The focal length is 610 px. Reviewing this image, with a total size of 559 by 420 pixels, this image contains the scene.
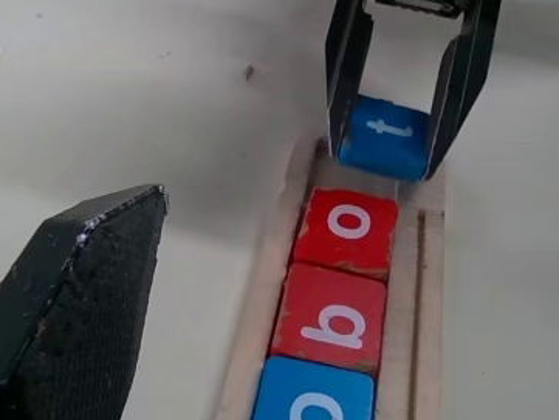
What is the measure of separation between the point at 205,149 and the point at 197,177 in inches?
0.55

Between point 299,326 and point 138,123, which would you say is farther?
point 138,123

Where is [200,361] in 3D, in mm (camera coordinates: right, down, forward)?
(-22, 42, 175)

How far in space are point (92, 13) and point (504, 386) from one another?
22.3cm

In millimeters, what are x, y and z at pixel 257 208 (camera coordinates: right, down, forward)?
(-7, -1, 213)

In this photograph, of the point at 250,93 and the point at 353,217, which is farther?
the point at 250,93

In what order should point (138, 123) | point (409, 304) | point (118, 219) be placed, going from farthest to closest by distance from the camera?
point (138, 123) > point (409, 304) > point (118, 219)

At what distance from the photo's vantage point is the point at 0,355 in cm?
6.2

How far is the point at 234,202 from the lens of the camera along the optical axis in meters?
0.214

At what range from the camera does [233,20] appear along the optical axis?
0.913 feet

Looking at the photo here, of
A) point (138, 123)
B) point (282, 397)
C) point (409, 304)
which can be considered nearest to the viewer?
point (282, 397)

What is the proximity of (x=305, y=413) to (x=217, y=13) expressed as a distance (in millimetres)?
191

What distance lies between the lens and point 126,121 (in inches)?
9.05

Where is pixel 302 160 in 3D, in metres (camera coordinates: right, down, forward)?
(0.009, -0.018, 0.227)

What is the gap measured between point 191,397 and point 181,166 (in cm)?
8.4

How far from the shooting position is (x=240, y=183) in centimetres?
21.9

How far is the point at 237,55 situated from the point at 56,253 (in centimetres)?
20.3

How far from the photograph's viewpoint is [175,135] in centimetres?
22.9

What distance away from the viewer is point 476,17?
20.3cm

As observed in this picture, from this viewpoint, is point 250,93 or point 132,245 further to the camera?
point 250,93

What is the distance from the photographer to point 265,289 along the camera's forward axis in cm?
19.0

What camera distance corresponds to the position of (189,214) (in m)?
0.208

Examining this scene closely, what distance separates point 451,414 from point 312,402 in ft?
0.135
